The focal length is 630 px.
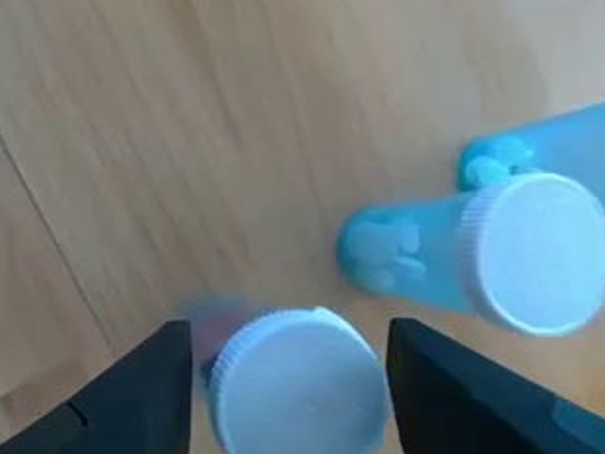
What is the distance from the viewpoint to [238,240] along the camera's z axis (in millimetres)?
150

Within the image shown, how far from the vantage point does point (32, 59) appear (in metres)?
0.135

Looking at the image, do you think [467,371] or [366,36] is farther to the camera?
[366,36]

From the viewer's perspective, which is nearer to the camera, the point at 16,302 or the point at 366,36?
the point at 366,36

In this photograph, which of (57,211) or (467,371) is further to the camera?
(57,211)

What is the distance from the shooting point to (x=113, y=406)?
0.070 m

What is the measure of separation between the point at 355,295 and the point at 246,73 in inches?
2.40

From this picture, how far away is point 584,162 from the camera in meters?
0.130

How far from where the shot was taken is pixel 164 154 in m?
0.145

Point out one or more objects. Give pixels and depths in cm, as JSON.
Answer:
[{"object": "bluish bottle", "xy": [290, 398], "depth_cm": 9.5}]

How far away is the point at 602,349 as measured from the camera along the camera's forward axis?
0.607 ft

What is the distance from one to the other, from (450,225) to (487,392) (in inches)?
1.59

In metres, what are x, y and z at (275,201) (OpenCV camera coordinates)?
(-0.007, -0.006, 0.154)

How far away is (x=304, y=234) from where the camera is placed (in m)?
0.156

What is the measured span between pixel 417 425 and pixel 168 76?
9.5 centimetres

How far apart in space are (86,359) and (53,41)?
0.176 metres

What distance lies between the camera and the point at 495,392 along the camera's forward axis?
0.257 ft

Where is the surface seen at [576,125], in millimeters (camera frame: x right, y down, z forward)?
(56, -21, 136)
